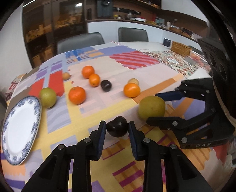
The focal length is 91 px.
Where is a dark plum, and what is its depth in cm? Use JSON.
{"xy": [117, 126], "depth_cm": 11.4}
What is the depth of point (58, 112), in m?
0.170
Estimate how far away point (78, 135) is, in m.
0.139
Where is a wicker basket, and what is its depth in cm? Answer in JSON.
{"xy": [180, 47], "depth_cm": 52.1}
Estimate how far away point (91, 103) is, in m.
0.189
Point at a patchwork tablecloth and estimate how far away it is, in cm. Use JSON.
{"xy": [88, 112], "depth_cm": 17.4}
